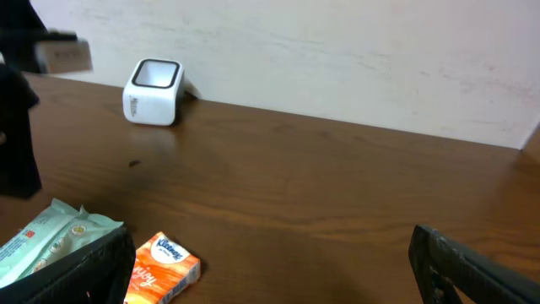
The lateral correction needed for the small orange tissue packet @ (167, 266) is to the left.
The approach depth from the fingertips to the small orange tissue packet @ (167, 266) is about 9 cm.
